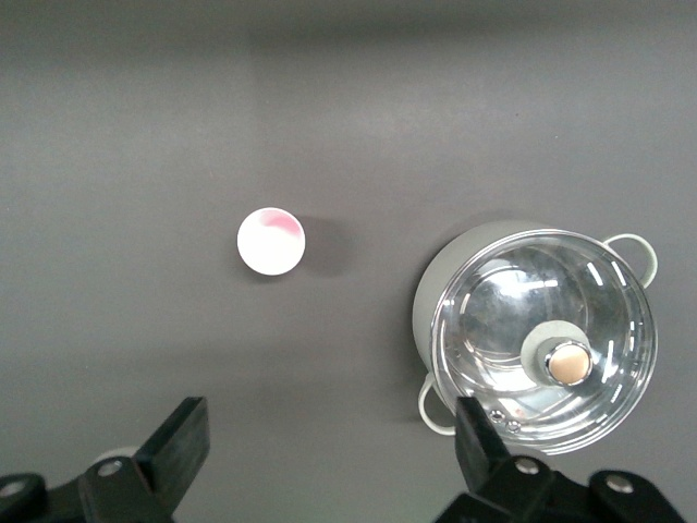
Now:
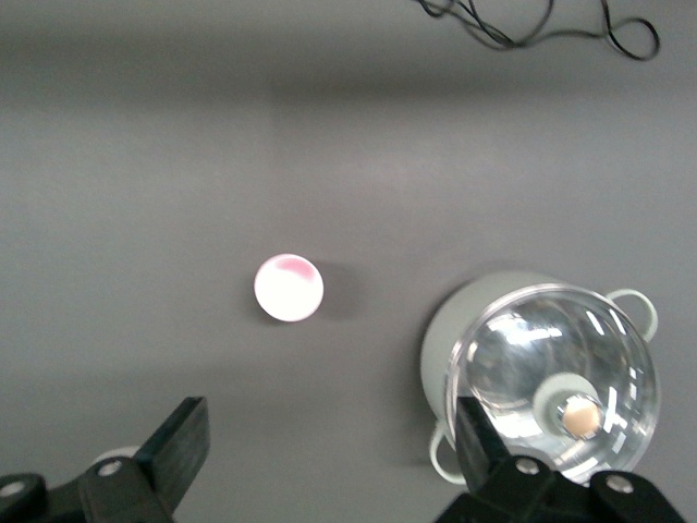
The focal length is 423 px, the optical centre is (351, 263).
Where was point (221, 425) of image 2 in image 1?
[216, 383]
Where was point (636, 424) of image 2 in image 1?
[633, 374]
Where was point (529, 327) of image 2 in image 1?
[526, 279]
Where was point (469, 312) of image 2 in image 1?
[457, 261]
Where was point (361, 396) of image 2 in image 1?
[353, 352]
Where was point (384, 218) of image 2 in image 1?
[372, 170]
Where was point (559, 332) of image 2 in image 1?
[555, 283]
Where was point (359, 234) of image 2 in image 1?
[347, 187]
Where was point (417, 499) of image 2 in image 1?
[413, 454]
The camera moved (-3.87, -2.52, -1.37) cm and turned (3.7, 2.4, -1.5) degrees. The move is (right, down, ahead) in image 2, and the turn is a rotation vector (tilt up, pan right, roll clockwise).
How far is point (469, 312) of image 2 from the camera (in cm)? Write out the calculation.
In image 1: (457, 261)
Lens distortion: small
Corrected for the turn = (457, 261) rotated by (-3.7, -2.4, 1.5) degrees = (438, 291)
Shift in x = 438 - 469 = -31 px
Pixels from centre = 438 - 351 = 87 px
Depth = (focal length * move right - pixels from centre * move ahead) / shift = (423 * (-3.87) - 87 * (-1.37)) / (-31) = (-1637.01 - (-119.19)) / (-31) = -1517.82 / (-31) = 49.0 cm
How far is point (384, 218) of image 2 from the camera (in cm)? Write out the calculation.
In image 1: (372, 170)
Lens distortion: small
Corrected for the turn = (372, 170) rotated by (-3.7, -2.4, 1.5) degrees = (356, 199)
Shift in x = 356 - 384 = -28 px
Pixels from centre = 356 - 351 = 5 px
Depth = (focal length * move right - pixels from centre * move ahead) / shift = (423 * (-3.87) - 5 * (-1.37)) / (-28) = (-1637.01 - (-6.85)) / (-28) = -1630.16 / (-28) = 58.2 cm
